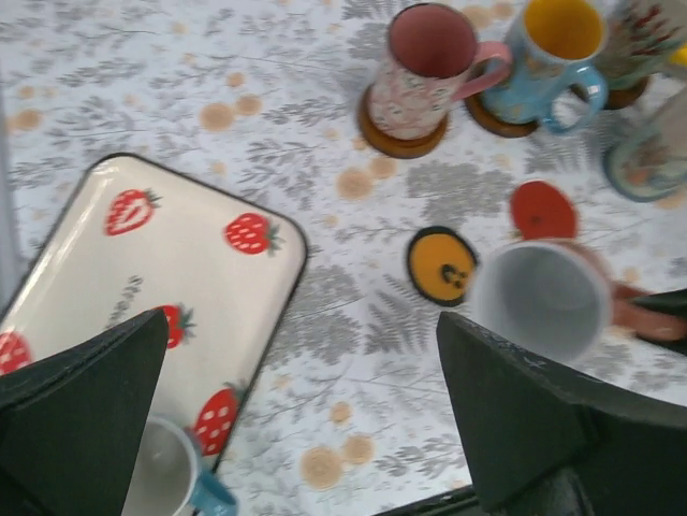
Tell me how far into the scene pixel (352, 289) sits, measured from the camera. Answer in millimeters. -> Approx. 501 mm.
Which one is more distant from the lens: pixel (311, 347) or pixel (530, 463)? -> Pixel (311, 347).
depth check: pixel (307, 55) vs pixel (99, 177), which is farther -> Pixel (307, 55).
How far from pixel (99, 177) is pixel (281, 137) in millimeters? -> Approx. 211 mm.
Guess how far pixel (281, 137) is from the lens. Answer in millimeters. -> Approx. 542 mm.
